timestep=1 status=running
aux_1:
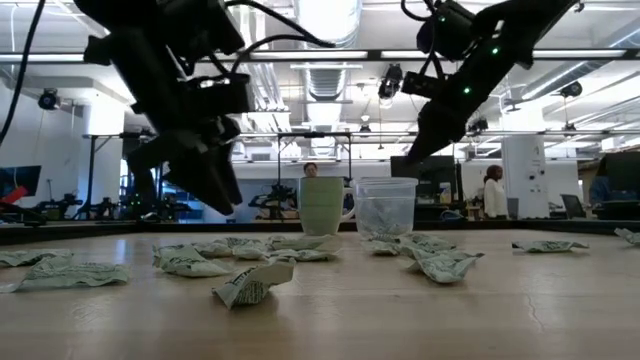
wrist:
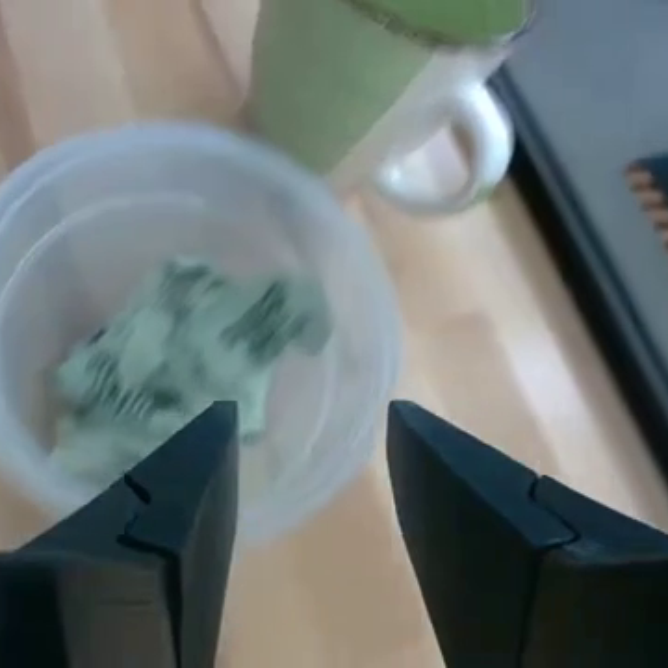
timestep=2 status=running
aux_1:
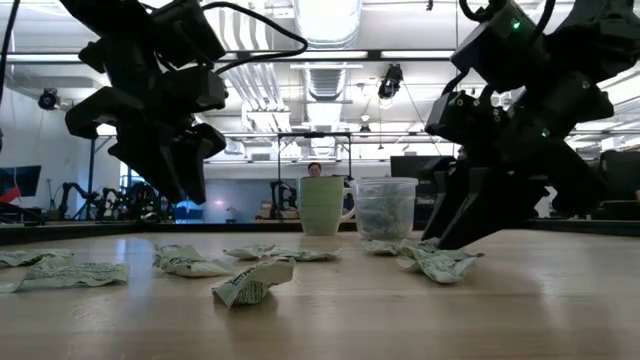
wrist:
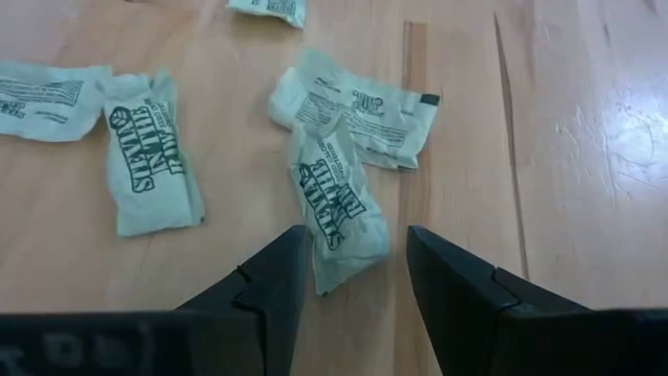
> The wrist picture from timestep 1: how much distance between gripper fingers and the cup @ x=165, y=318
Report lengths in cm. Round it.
Close to 10 centimeters.
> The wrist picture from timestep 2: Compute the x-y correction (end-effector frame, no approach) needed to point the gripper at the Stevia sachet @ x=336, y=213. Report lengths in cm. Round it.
Just 1 centimeter left and 1 centimeter up.
